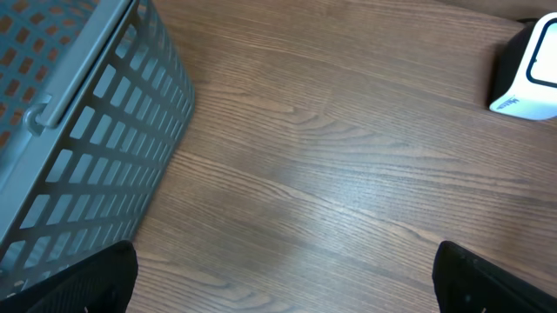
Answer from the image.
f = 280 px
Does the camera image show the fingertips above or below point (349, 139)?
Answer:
The fingertips appear below point (349, 139) in the camera image.
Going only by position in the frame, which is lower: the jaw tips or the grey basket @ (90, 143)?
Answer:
The jaw tips are lower in the frame.
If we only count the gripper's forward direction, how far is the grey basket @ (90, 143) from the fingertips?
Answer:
5.5 in more.
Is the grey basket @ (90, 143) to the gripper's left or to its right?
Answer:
Left, no doubt.
